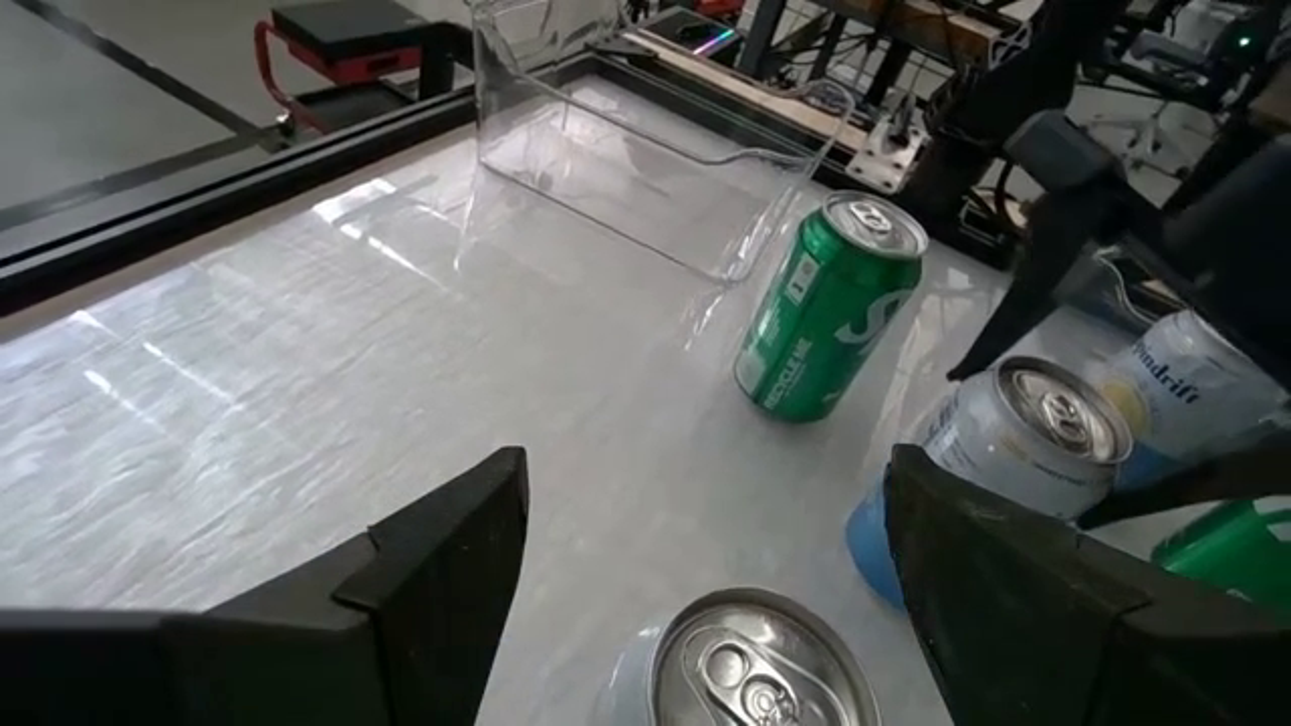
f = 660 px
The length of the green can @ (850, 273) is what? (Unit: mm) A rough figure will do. 128
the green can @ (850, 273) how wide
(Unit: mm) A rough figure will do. 62
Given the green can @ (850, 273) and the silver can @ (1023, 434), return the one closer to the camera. silver can
